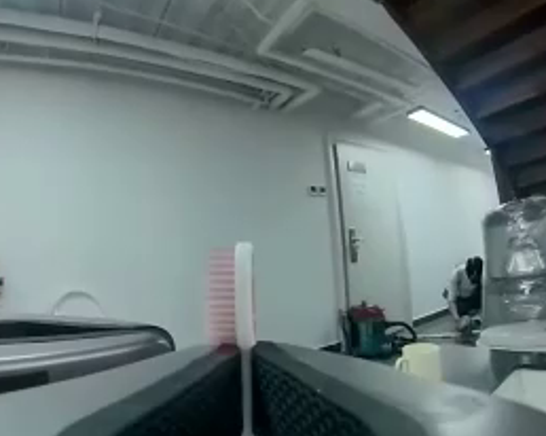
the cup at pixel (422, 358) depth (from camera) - 64.1cm.
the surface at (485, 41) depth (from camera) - 173.7cm.
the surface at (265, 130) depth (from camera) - 289.2cm.
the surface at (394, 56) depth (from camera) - 271.4cm.
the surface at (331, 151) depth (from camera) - 329.0cm.
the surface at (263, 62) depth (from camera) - 254.8cm.
